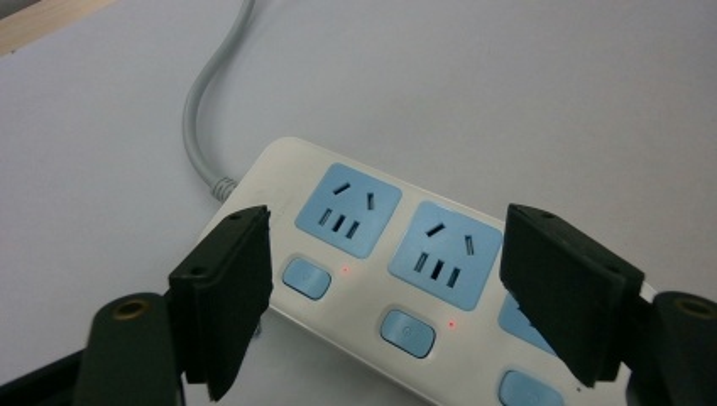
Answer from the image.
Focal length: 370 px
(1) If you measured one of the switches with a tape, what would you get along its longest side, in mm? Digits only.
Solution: 18
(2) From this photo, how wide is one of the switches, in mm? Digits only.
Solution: 11
